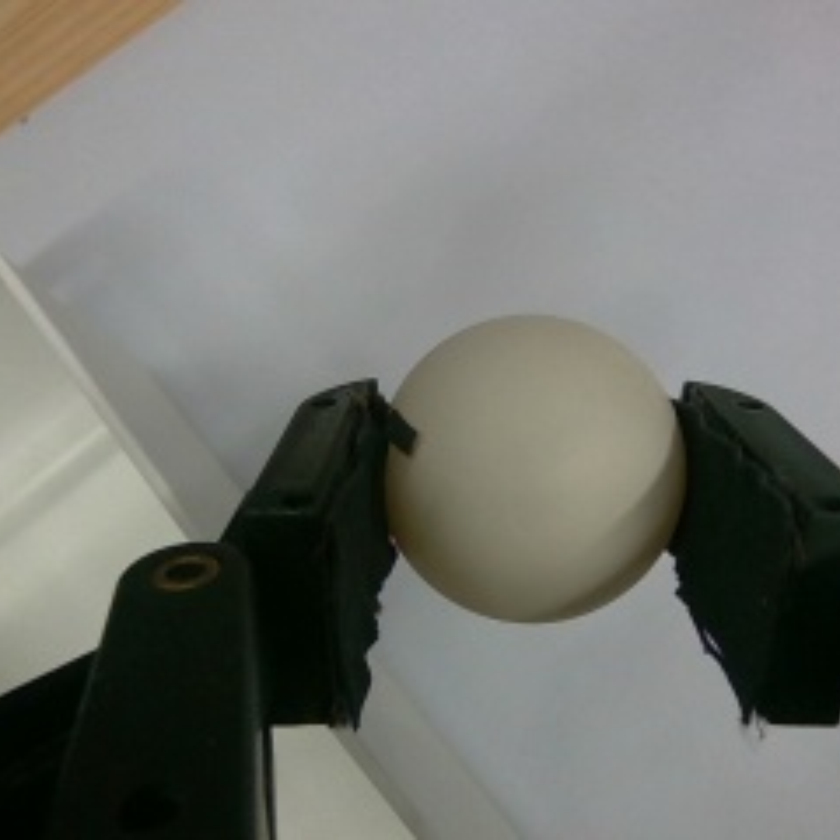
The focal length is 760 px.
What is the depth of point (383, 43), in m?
0.28
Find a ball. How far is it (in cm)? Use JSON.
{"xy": [537, 481], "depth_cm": 9.1}
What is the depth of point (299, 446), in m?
0.09
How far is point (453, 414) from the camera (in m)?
0.10
